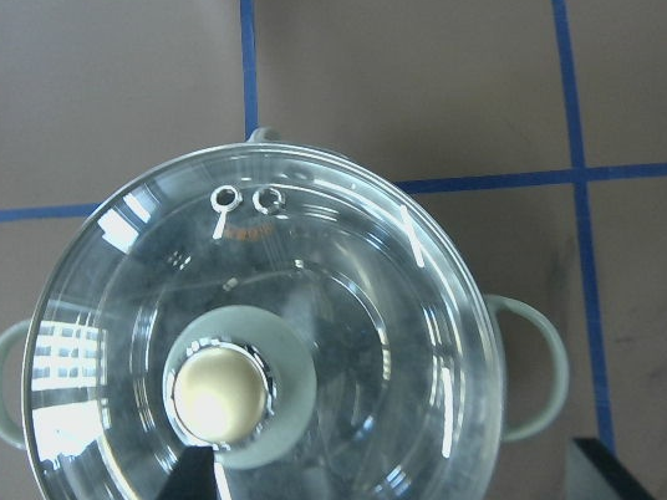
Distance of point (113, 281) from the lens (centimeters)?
roughly 32.9 cm

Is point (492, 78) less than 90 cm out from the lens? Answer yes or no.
yes

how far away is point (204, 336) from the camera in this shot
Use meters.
roughly 0.247 m

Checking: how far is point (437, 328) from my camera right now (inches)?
roughly 12.6 in

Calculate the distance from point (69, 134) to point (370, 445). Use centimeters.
roughly 33.6 cm

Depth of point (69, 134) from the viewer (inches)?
roughly 18.3 in

